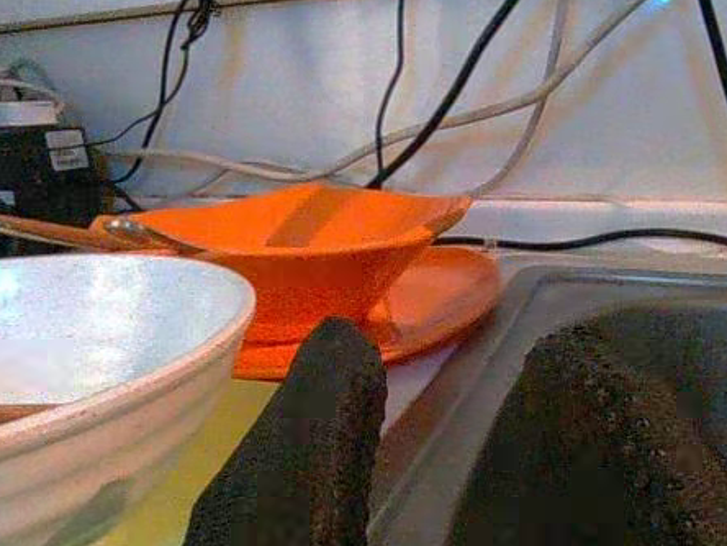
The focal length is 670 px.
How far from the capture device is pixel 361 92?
1.718 ft

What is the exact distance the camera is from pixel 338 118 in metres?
0.539

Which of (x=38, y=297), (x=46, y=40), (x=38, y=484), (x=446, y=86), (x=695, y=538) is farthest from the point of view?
(x=46, y=40)

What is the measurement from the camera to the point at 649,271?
1.340 ft

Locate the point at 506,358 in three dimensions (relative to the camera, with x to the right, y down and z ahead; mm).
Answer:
(70, 41, 311)

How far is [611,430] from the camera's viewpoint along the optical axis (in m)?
0.074

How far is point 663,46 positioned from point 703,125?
5.8 centimetres

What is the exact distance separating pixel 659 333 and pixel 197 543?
362mm

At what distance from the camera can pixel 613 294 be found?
38.5cm

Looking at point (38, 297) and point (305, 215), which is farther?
point (305, 215)

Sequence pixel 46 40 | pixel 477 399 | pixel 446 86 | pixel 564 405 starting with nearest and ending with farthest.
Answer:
pixel 564 405 → pixel 477 399 → pixel 446 86 → pixel 46 40

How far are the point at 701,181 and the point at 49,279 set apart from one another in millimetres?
406

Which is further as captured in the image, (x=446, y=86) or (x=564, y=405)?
(x=446, y=86)

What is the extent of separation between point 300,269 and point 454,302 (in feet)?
0.342

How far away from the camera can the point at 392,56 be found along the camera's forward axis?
50.4 centimetres

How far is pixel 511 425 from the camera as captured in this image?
270 millimetres

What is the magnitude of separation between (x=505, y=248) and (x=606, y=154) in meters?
0.098

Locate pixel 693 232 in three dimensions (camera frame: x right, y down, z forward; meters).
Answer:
(0.229, -0.029, 0.438)

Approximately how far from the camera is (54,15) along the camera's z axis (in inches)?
25.06

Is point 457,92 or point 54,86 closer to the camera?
point 457,92

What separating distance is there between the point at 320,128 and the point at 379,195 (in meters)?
0.156

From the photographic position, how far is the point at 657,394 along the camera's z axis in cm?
7.7

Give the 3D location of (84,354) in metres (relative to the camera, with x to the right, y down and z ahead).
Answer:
(-0.090, 0.027, 0.218)
